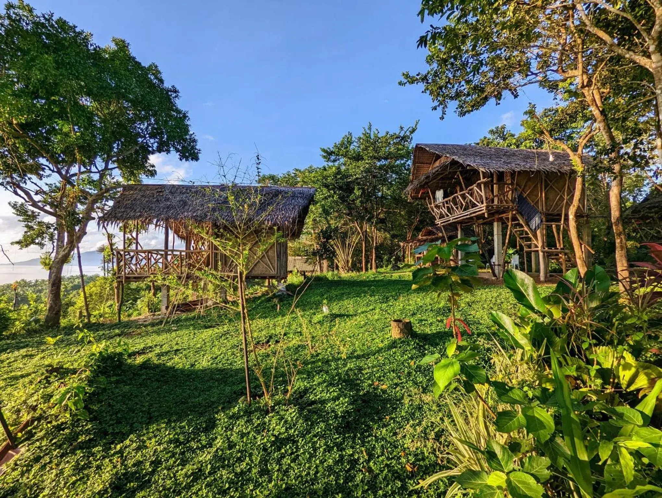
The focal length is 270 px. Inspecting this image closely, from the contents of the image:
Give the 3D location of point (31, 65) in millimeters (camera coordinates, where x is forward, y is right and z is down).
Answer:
(7023, -7782, -4788)

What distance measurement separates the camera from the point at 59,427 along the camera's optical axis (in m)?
2.75

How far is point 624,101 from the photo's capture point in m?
4.90

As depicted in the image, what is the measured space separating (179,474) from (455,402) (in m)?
2.50

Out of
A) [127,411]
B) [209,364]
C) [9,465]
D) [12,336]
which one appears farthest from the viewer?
[12,336]

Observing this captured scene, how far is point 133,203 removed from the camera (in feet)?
28.2

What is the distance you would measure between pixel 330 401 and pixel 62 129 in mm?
10164

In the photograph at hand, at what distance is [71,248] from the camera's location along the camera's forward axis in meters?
8.61

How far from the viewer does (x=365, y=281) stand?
10242mm

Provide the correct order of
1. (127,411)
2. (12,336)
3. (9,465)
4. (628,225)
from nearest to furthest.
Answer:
(9,465)
(127,411)
(12,336)
(628,225)

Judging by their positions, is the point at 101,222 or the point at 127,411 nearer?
the point at 127,411

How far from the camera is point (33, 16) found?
7336mm

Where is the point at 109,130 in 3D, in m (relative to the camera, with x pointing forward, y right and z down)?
(8.16, -6.69, -3.57)

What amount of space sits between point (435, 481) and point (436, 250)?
1.85 metres

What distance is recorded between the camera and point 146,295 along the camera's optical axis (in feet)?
36.1

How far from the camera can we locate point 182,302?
24.8ft

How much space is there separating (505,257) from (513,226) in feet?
10.9

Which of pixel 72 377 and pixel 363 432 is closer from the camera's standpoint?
pixel 363 432

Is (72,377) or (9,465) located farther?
(72,377)

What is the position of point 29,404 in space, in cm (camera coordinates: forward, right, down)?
(308, -344, 177)

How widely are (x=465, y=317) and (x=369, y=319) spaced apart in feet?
5.97

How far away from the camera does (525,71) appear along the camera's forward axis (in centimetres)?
493

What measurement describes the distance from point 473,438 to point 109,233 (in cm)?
956
